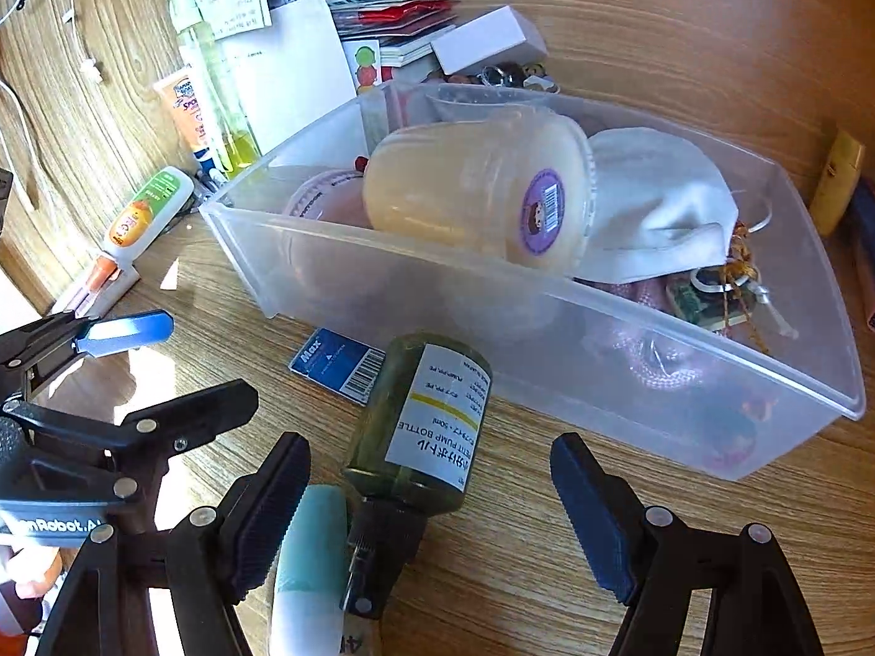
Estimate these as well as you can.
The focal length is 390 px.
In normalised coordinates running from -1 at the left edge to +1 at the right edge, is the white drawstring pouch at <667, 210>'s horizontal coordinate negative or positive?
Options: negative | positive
positive
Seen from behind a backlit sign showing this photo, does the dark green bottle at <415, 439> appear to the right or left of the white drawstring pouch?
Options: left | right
right
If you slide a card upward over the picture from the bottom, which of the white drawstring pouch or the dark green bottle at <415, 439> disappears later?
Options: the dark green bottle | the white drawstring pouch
the white drawstring pouch
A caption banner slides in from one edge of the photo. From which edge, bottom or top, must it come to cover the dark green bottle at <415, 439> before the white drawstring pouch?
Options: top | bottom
bottom
